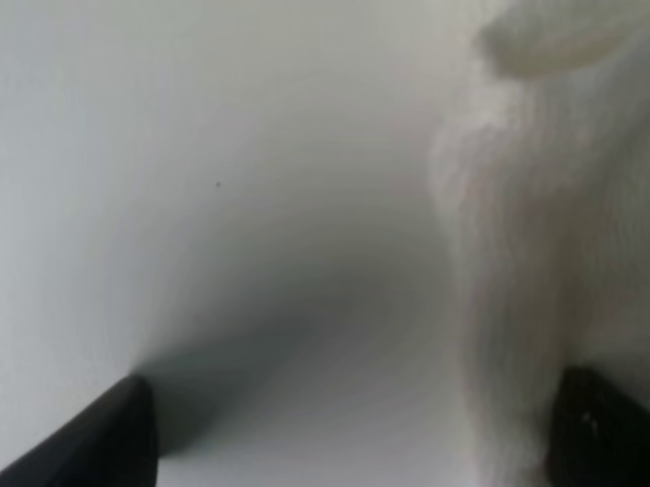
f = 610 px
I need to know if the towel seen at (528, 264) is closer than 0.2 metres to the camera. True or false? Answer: True.
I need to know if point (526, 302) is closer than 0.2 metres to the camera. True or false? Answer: True.
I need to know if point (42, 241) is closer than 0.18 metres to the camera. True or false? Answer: True.
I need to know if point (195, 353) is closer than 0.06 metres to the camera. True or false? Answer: False.
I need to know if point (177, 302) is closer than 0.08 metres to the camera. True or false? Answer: False.
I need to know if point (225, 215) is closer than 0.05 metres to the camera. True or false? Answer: False.
